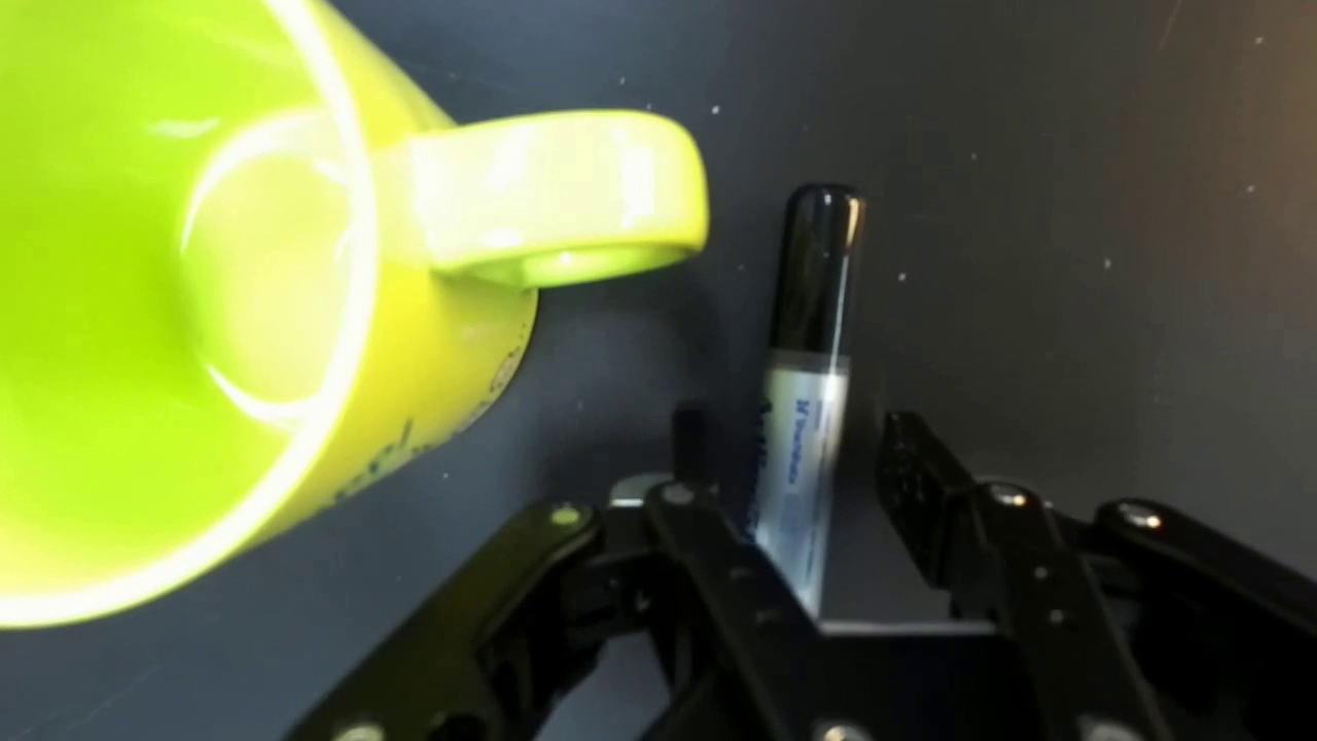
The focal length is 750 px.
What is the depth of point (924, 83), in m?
0.169
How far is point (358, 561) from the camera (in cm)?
18.0
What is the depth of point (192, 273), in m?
0.164
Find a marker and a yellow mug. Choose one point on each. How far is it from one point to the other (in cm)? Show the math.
Marker: at (807, 377), depth ~ 15.7 cm
Yellow mug: at (285, 245), depth ~ 16.4 cm
Difference across the image ~ 11.6 cm
Depth difference = 16.4 - 15.7 = 0.7 cm
Straight-line distance = sqrt(difference across the image**2 + depth difference**2) = sqrt(11.6**2 + 0.7**2) = 11.6 cm
